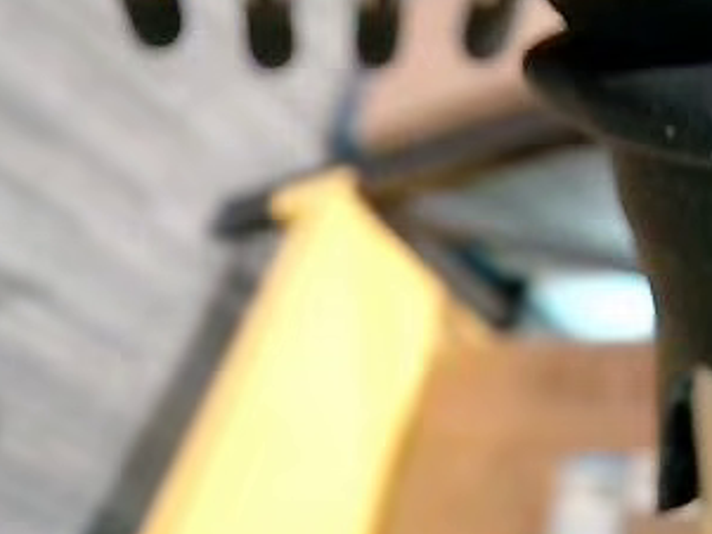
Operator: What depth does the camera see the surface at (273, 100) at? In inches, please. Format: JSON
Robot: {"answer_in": 32.4}
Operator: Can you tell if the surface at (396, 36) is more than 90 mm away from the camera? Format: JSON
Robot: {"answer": true}
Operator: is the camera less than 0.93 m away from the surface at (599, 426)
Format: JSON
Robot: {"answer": true}
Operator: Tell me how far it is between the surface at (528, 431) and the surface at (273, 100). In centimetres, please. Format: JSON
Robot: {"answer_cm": 48.8}
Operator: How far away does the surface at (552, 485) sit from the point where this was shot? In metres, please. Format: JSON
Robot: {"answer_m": 0.476}
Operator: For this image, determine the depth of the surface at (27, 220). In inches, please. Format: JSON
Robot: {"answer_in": 23.3}
